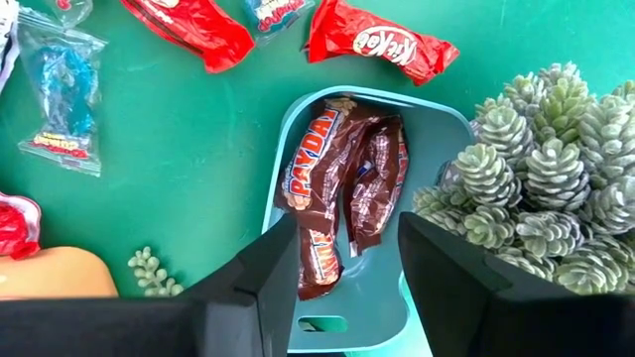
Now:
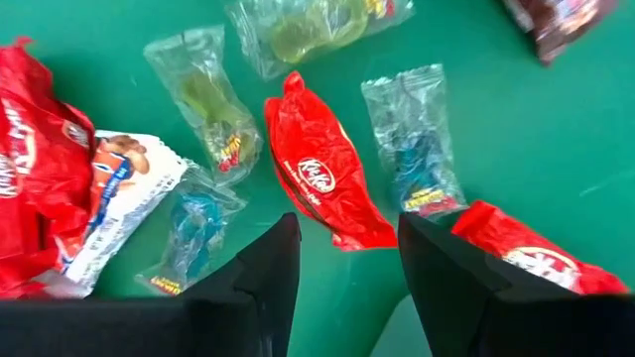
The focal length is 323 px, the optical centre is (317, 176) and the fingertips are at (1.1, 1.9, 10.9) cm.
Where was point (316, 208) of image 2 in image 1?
[169, 27]
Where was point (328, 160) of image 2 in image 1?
out of view
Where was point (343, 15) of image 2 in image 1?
out of view
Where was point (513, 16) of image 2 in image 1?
out of view
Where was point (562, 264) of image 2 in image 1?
[401, 36]
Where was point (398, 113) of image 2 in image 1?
out of view
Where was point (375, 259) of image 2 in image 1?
[251, 80]
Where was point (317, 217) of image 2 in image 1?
[176, 39]
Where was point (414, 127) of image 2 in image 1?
out of view
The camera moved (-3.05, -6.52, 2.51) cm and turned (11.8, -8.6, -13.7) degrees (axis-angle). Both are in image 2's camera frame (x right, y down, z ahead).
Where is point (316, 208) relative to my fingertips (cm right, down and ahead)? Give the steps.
Same point in image 1: (169, 27)
Lens distortion: small
Without the rotation = (169, 27) rotated by (-11.8, 8.6, 13.7) degrees = (259, 85)
Shift in y = 85 - 208 = -123 px
Pixels from centre = 85 - 176 = -91 px
Depth = (focal length × move down - pixels from centre × move ahead) / shift = (323 × (-6.52) - (-91) × 2.51) / (-123) = (-2105.96 - (-228.41)) / (-123) = -1877.55 / (-123) = 15.3 cm
Right of the camera = (x - centre x) × depth / focal length = (316 - 317) × 15.3 / 323 = 0.0 cm
Down from the camera = (y - centre y) × depth / focal length = (208 - 176) × 15.3 / 323 = 1.5 cm
From the fingertips = (right, down, depth) - fingertips = (0.0, 1.5, 15.3) - (1.1, 1.9, 10.9) = (-1.1, -0.4, 4.4) cm
If I closed now, would that point be between the fingertips? no
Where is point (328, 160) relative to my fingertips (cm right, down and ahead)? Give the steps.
Same point in image 1: out of view, so can't triangulate
Depth by eye ≈ 14.3 cm
Right of the camera = (x - centre x) × depth / focal length = (328 - 317) × 14.3 / 323 = 0.5 cm
Down from the camera = (y - centre y) × depth / focal length = (160 - 176) × 14.3 / 323 = -0.7 cm
From the fingertips = (right, down, depth) - fingertips = (0.5, -0.7, 14.3) - (1.1, 1.9, 10.9) = (-0.6, -2.6, 3.4) cm
If I closed now, would that point be between the fingertips? no
